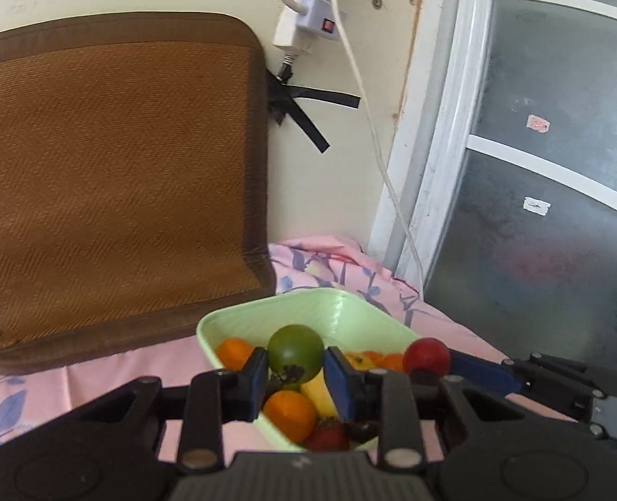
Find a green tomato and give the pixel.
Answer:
[295, 353]

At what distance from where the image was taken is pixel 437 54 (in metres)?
0.480

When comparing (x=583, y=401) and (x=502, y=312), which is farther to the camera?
(x=502, y=312)

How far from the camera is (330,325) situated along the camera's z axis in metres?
0.354

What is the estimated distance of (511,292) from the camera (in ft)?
1.498

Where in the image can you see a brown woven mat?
[102, 179]

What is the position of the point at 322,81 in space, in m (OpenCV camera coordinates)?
(0.020, -0.235, 0.437)

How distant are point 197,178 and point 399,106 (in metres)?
0.380

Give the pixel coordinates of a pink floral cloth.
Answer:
(107, 387)

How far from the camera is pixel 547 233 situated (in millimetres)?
400

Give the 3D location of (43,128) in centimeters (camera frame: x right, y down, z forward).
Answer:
(-24.8, -12.2, 23.9)

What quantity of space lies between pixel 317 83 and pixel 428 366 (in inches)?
15.42

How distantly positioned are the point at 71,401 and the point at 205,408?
221mm

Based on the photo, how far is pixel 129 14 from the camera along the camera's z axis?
0.811 feet

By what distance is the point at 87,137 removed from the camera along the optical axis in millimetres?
272

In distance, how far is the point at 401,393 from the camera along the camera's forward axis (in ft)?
0.288

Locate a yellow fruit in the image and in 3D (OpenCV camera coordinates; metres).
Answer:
[315, 394], at (0.005, 0.101, 0.228)

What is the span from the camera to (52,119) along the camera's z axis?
241 mm

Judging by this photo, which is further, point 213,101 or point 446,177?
point 446,177

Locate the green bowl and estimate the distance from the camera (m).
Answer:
[341, 311], 0.352 m

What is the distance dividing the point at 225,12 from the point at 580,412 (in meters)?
0.467

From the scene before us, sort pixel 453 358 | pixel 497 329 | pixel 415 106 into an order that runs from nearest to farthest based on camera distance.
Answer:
pixel 453 358 < pixel 497 329 < pixel 415 106
